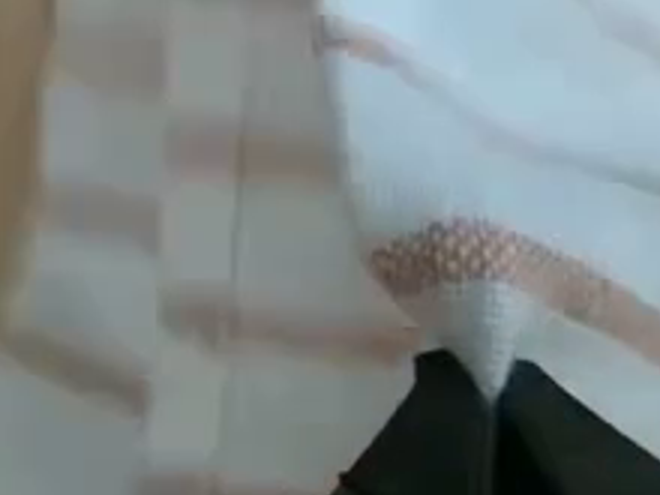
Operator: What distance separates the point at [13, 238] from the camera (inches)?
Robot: about 8.3 inches
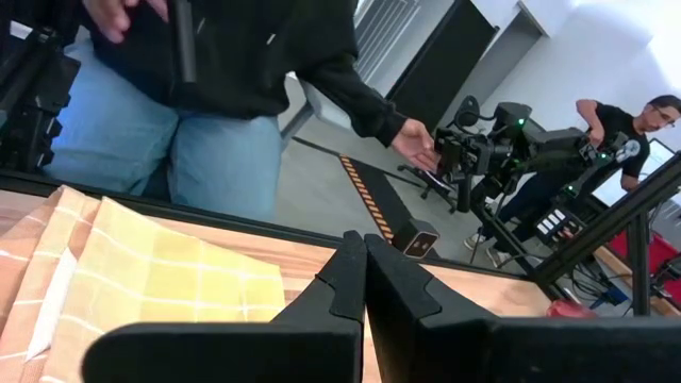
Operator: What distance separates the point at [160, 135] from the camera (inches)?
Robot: about 22.6 inches
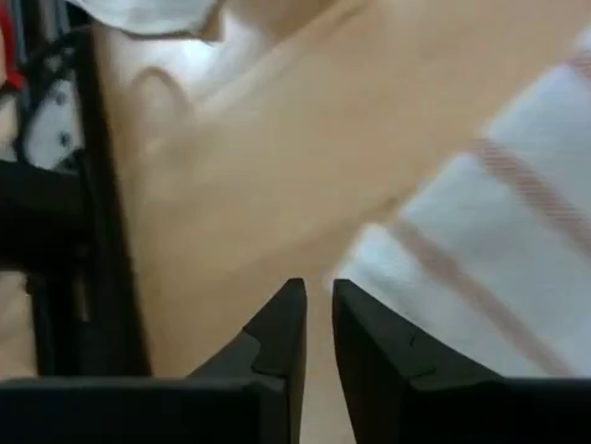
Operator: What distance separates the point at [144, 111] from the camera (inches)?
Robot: about 9.3 inches
